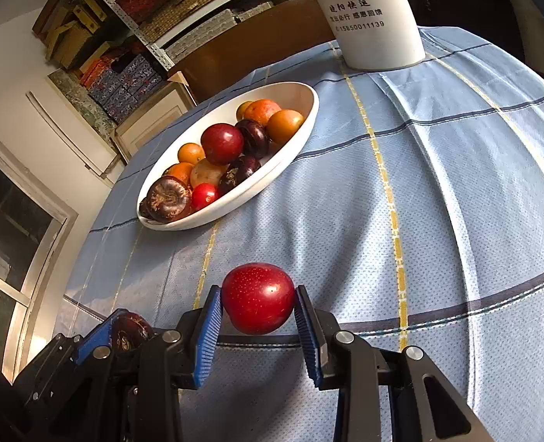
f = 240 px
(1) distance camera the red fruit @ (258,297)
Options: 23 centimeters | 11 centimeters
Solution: 11 centimeters
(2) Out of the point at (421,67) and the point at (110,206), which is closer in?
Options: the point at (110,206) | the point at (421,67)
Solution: the point at (421,67)
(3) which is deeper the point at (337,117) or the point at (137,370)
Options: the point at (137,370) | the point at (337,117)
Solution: the point at (337,117)
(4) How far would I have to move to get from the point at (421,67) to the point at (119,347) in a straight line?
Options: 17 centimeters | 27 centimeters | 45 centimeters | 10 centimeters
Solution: 45 centimeters
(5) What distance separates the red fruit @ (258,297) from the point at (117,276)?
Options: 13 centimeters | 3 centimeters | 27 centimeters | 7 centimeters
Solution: 27 centimeters
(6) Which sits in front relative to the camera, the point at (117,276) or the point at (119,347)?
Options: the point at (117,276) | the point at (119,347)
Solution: the point at (119,347)
